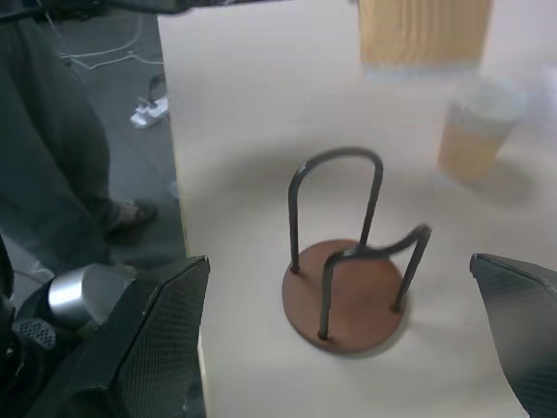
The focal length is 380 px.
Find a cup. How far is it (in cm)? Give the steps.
Position in the image: (478, 139)
Edges: (448, 111), (502, 144)
Apparent span = sqrt((502 - 448)^2 + (144 - 111)^2) = 63 px
Actual span ≈ 6.4 cm
Depth = focal length * actual span / apparent span = 380 * 6.4 / 63 = 38.6 cm
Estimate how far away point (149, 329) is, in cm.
6.7
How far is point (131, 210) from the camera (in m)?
1.206
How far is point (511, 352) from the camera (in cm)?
8.4
